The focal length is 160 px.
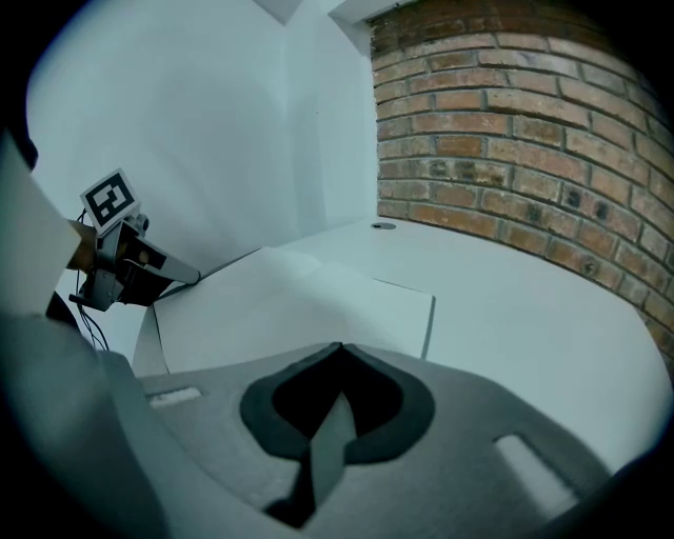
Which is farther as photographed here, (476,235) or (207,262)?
(207,262)

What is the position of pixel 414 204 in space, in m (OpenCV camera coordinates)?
(0.214, -0.167, 0.407)

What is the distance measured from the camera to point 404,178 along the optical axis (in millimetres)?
397

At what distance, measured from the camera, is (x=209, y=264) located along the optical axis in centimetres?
39.5

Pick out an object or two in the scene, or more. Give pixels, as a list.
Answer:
- pages (295, 304)

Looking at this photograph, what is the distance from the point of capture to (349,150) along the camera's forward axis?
37.6 cm

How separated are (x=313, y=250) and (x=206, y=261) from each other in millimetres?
349

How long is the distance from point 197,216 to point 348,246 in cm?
40.7

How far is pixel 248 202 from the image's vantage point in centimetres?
41.0

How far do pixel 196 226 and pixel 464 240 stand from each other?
67.2 centimetres

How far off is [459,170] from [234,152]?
569mm

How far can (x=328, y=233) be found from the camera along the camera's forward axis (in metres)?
0.381

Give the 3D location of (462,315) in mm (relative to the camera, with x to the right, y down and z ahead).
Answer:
(129, 53, 136)

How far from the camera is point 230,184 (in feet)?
1.178

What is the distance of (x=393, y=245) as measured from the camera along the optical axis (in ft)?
0.970

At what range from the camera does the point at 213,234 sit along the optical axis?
37.8cm

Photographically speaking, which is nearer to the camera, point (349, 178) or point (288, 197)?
point (349, 178)

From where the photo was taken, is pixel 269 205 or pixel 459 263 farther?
pixel 269 205
